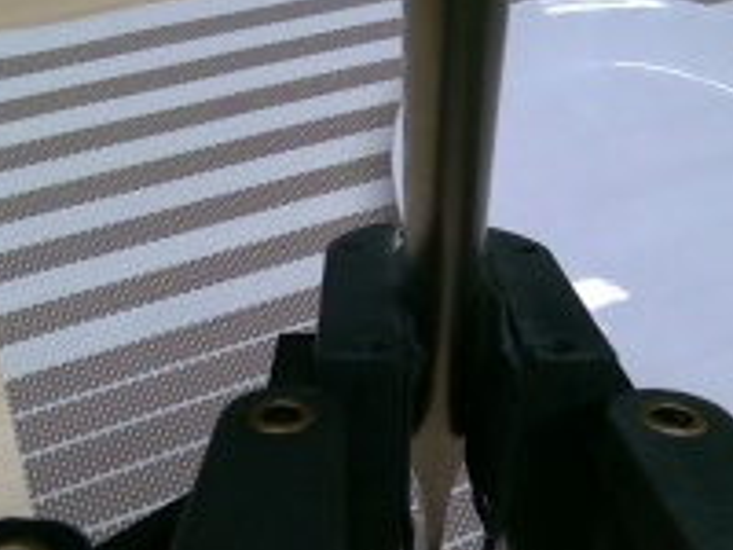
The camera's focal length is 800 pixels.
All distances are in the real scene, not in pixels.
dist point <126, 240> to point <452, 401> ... 0.190 m.
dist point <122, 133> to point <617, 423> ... 0.246 m.
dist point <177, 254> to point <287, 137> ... 0.063 m.
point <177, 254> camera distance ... 0.256 m.
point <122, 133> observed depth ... 0.283 m.
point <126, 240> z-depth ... 0.258 m.
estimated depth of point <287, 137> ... 0.288 m.
